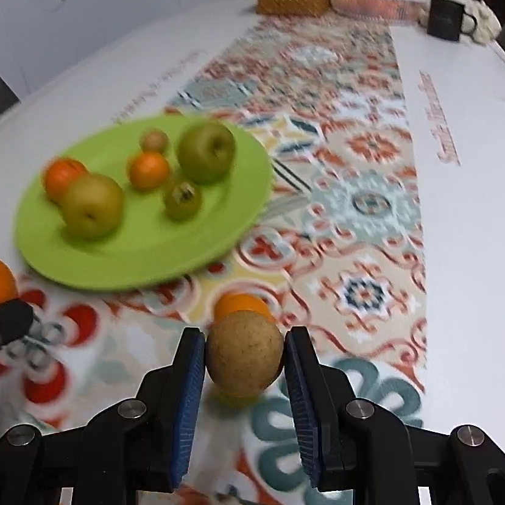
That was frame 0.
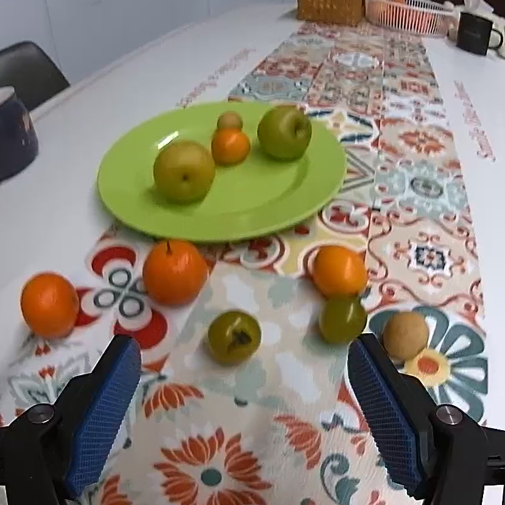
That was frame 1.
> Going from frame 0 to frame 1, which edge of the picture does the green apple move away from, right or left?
left
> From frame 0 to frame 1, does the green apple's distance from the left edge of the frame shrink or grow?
grow
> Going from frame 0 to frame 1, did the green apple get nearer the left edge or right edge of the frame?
right edge
